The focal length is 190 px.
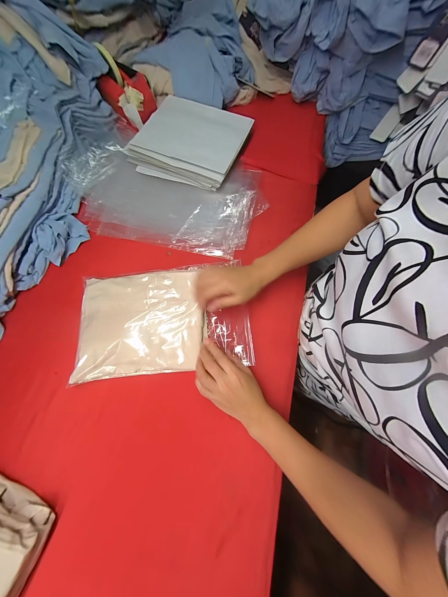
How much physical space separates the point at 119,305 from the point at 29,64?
0.582 metres

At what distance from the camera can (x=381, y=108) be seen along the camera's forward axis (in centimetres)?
52.9

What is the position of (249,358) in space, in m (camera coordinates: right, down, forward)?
(0.046, 0.109, 0.343)

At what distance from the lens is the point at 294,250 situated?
1.093ft

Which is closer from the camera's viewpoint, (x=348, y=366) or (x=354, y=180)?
(x=348, y=366)

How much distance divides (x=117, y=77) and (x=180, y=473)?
96.0cm

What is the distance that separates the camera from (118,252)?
449 millimetres

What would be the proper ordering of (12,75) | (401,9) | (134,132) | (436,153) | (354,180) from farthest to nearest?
1. (354,180)
2. (134,132)
3. (12,75)
4. (401,9)
5. (436,153)

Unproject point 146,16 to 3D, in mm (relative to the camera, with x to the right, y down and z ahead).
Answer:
(-261, -954, 640)

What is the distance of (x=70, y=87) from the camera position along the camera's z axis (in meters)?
0.451

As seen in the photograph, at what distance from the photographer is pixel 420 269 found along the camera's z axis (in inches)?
6.27

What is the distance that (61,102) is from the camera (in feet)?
1.428

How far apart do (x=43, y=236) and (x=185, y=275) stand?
1.061 ft

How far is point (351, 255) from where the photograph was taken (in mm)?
213

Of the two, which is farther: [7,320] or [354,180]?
[354,180]

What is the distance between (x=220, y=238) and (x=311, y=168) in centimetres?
30.9

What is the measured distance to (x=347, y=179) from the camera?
0.659 meters

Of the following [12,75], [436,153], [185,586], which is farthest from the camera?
[12,75]

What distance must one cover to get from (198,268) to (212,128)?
386 mm

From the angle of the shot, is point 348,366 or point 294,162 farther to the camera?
point 294,162

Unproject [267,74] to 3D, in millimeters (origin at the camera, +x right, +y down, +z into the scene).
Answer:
(129, -655, 555)

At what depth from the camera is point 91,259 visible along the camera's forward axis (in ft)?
1.467

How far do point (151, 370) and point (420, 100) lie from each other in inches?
34.18
